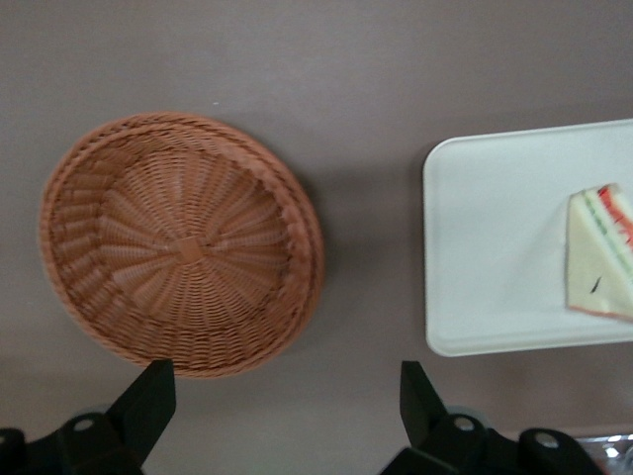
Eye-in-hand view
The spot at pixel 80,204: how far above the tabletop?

32 mm.

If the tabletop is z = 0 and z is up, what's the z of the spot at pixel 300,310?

55 mm.

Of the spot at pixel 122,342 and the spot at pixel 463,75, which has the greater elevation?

The spot at pixel 122,342.

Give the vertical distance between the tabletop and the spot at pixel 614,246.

27 mm.

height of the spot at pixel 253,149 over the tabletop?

59 mm.

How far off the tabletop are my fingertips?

283 mm.

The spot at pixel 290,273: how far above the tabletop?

21 mm.

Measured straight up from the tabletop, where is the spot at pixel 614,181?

0 mm.

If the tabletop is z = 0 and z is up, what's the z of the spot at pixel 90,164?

45 mm.

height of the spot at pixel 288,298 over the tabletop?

29 mm.

